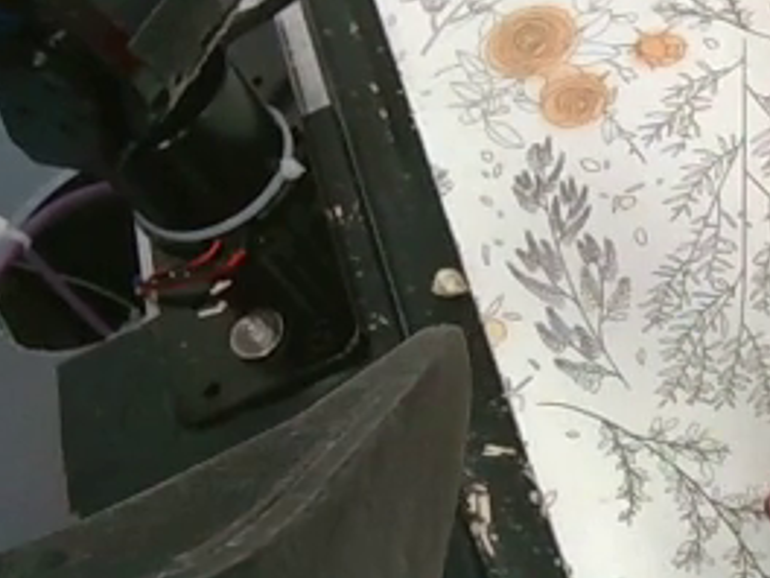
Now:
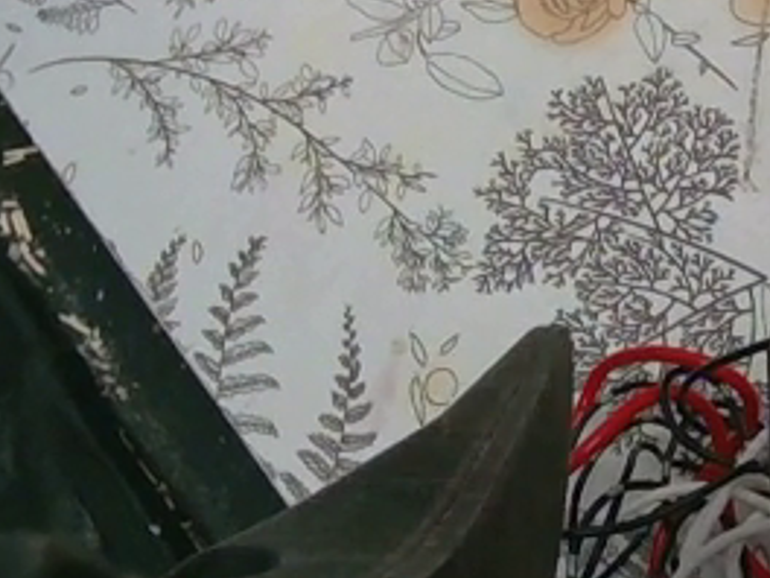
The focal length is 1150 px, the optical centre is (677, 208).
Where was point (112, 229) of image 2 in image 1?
[573, 557]
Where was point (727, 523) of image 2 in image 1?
out of view
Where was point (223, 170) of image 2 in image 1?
[669, 545]
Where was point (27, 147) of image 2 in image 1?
[510, 451]
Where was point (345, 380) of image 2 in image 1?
out of view
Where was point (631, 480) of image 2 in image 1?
out of view
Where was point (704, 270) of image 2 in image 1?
out of view
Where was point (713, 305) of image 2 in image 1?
out of view
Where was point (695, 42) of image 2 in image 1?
out of view
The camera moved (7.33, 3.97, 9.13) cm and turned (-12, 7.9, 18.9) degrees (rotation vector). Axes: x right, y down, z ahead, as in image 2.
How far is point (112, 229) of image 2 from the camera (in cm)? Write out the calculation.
Match in image 1: (573, 557)
Lens distortion: small
Corrected for the turn = (573, 557) rotated by (12, -7.9, -18.9) degrees = (498, 353)
Disparity in x = 498 - 112 = 386 px
Pixels from centre = 498 - 677 = -179 px
Depth = (focal length × move right - pixels from centre × move ahead) / disparity = (1150 × 7.33 - (-179) × 9.13) / 386 = (8429.5 - (-1634.27)) / 386 = 10063.77 / 386 = 26.1 cm
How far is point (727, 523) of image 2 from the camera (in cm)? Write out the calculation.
Match in image 1: out of view, so can't triangulate
Estimated depth ≈ 18.6 cm
